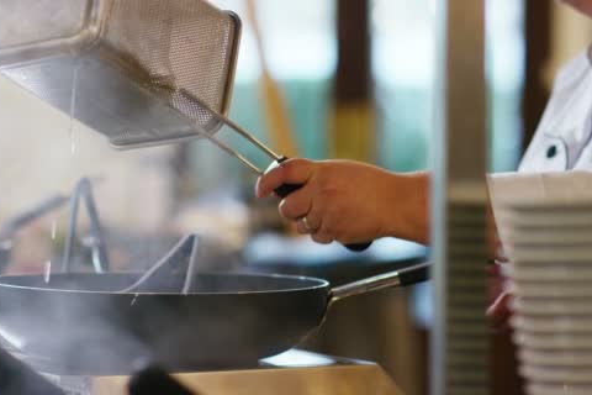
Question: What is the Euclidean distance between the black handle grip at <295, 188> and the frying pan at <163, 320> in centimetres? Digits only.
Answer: 19

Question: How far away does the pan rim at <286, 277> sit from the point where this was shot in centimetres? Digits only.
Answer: 146

